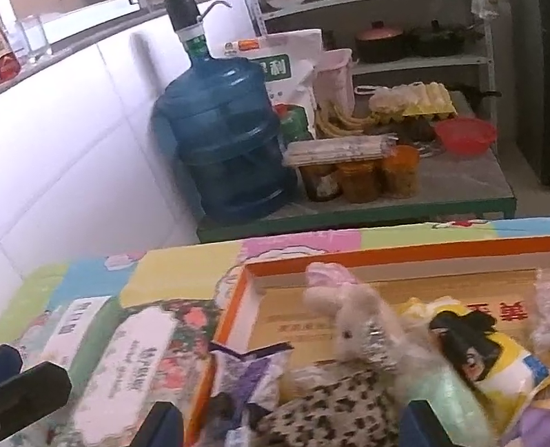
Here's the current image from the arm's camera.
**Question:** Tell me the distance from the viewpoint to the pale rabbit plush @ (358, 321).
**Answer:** Around 22.3 cm.

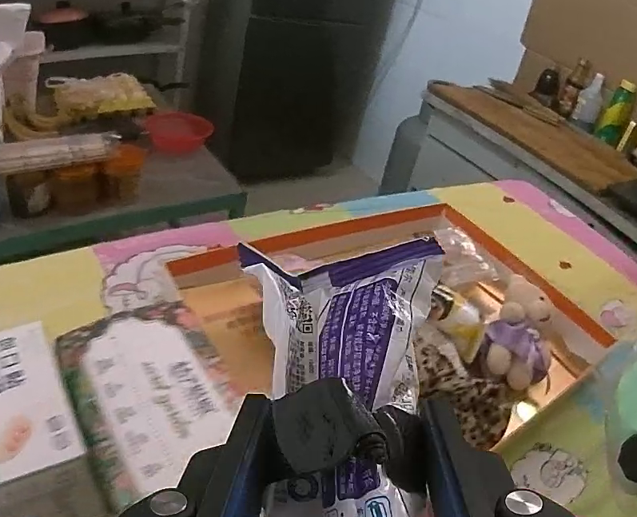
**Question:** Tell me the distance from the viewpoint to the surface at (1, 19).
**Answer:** Around 91.5 cm.

